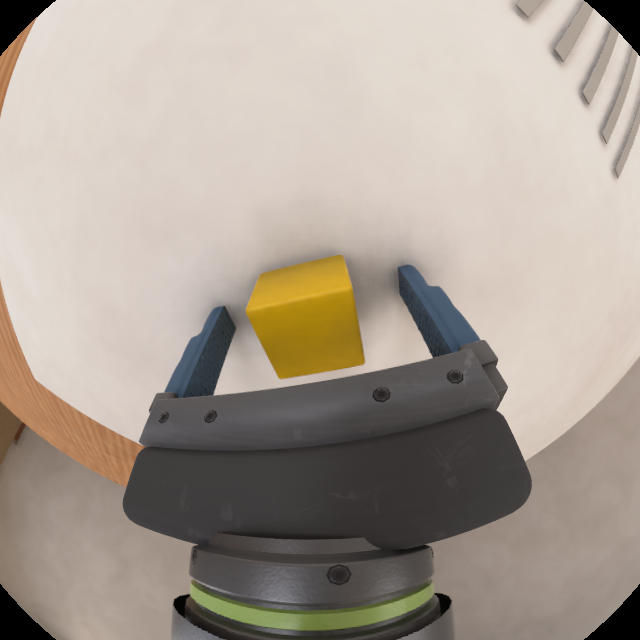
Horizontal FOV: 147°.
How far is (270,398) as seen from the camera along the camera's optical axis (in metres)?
0.069

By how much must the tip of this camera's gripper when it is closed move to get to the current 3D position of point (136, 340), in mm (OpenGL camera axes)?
(-149, -31, -18)

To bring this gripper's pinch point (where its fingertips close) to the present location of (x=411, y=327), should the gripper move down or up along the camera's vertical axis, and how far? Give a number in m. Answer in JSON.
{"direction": "down", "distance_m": 0.019}

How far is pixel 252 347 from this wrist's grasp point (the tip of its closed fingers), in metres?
0.059

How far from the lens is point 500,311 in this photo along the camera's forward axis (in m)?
0.163

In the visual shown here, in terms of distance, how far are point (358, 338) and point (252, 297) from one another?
2.19 inches

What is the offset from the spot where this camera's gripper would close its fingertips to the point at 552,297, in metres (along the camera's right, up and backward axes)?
(0.215, 0.007, -0.001)

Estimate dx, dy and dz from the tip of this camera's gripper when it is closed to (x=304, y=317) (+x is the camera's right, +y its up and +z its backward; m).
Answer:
(-0.001, -0.012, 0.041)

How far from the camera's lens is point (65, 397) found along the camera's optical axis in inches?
9.61

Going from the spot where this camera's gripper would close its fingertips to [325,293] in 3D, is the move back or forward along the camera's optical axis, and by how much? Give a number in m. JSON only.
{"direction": "back", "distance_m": 0.047}

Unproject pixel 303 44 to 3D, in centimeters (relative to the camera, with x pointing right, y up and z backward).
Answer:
(-0.8, 13.2, -6.7)

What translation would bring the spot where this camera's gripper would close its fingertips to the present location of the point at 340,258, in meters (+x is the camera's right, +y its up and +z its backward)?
(0.017, 0.020, 0.023)

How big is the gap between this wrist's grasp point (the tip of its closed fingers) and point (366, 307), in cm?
3.6

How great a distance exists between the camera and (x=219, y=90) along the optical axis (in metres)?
0.079

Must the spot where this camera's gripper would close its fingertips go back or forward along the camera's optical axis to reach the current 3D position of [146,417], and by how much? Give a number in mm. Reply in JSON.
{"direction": "forward", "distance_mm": 93}

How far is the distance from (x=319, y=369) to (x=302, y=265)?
2.26 inches

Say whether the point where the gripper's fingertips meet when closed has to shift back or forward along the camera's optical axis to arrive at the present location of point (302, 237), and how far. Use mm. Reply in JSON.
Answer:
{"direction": "back", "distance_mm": 23}

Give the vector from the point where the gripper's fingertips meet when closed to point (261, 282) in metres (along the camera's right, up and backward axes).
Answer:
(-0.026, 0.007, 0.024)

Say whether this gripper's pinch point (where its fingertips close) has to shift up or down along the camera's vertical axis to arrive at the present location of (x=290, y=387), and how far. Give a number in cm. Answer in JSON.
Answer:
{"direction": "down", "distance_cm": 3.3}

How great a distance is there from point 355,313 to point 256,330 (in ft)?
0.155
